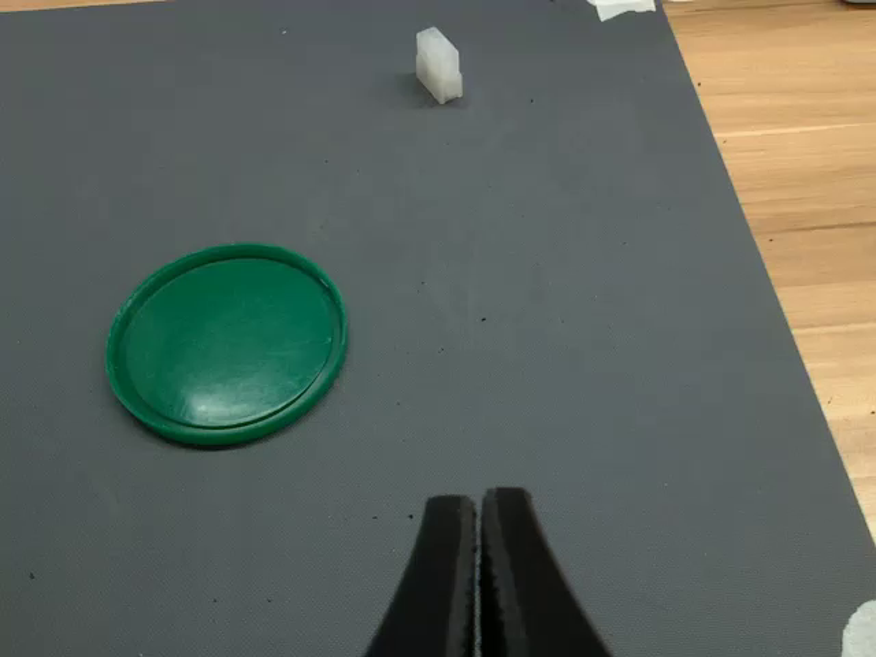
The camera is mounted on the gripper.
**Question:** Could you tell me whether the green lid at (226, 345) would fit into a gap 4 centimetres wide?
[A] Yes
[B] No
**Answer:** B

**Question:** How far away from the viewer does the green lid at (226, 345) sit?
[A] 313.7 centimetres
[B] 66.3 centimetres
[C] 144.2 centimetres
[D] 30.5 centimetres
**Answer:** D

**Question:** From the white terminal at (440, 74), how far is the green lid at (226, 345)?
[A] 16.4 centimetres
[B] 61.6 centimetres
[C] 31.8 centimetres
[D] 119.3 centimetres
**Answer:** A

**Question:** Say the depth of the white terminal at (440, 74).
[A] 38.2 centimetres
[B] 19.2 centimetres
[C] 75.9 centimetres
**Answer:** A

